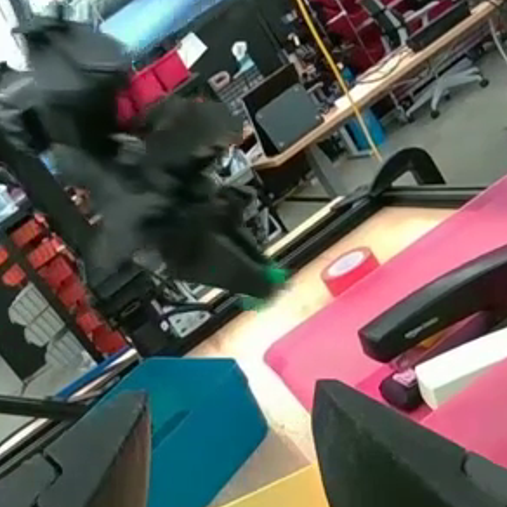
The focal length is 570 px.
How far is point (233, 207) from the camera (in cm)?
40.3
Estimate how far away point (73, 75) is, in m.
0.360
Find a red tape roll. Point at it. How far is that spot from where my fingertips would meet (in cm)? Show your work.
Where the fingertips would meet: at (231, 404), depth ≈ 10.9 cm
Red tape roll: at (353, 261), depth ≈ 60.6 cm
Ahead = object depth - fingertip depth = 60.6 - 10.9 = 49.7 cm
Right of the fingertips ≈ 18.0 cm
Down from the fingertips ≈ -6.9 cm
Total distance = √(ahead² + right² + down²) = √(49.7² + 18.0² + (-6.9)²) = 53.3 cm
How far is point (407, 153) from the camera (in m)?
0.750
